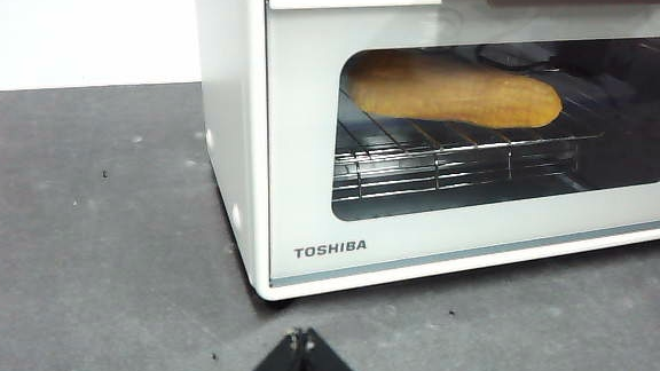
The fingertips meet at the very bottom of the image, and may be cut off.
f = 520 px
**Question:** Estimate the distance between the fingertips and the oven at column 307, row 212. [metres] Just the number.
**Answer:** 0.147

